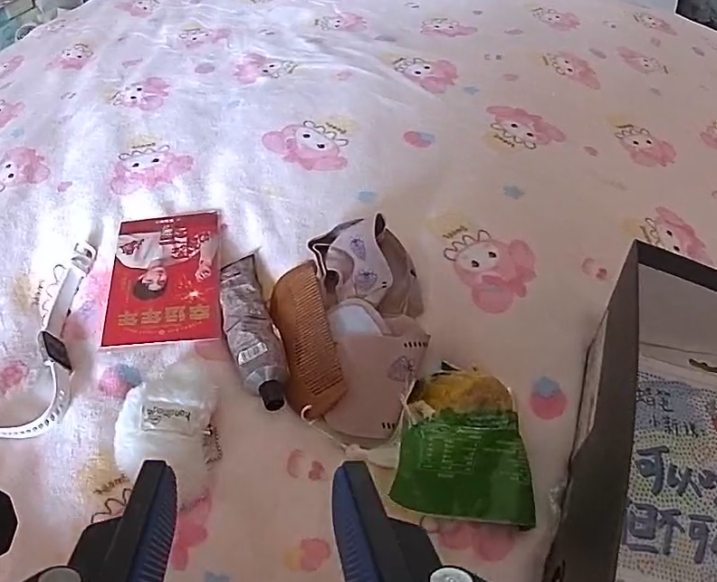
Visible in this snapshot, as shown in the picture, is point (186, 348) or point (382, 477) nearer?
point (382, 477)

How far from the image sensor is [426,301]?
16.47 inches

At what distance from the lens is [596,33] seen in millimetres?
770

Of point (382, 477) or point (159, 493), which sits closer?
point (159, 493)

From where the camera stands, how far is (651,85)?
68.1cm

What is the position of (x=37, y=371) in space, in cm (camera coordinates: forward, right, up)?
(36.4, -23.8, -5.9)

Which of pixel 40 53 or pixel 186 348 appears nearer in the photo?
pixel 186 348

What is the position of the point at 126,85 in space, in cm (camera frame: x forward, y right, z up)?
(63.9, -28.6, 27.1)

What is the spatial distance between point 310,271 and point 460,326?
0.388ft

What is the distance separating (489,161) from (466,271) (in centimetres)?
15.8

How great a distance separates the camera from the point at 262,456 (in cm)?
33.5

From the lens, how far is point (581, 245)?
47.0cm

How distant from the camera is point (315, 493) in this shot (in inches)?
12.59

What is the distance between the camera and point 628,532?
26.9 cm

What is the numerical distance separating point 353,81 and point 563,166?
0.262 m

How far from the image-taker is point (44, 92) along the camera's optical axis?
0.632 m

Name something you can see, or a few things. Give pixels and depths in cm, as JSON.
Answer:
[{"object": "black open box", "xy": [605, 428], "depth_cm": 28.3}, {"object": "cartoon card pack", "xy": [713, 482], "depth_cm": 28.4}, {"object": "brown comb", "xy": [306, 347], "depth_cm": 38.0}, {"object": "red booklet", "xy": [166, 283], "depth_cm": 41.8}, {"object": "mask", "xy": [378, 374], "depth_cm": 36.0}, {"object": "white watch", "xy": [52, 365], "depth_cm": 35.0}]

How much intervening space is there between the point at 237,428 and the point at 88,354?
0.431ft
